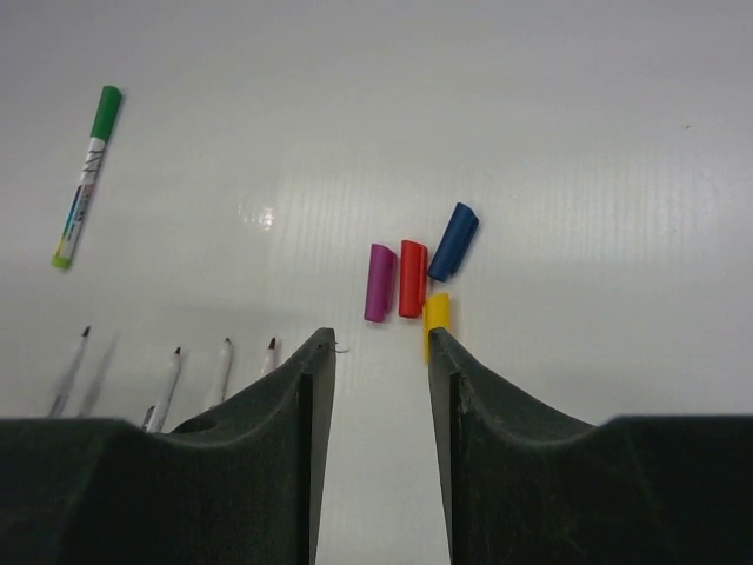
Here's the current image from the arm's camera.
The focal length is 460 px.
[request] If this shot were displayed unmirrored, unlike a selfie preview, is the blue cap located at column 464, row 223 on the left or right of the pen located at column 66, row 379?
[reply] Right.
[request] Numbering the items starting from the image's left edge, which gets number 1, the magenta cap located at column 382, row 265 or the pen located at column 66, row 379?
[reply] The pen.
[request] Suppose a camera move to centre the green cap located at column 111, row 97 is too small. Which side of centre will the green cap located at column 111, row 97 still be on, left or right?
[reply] Left.
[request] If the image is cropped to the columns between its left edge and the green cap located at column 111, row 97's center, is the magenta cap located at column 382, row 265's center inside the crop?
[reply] No.
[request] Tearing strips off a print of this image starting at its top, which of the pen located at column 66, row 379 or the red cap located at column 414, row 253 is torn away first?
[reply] The red cap.
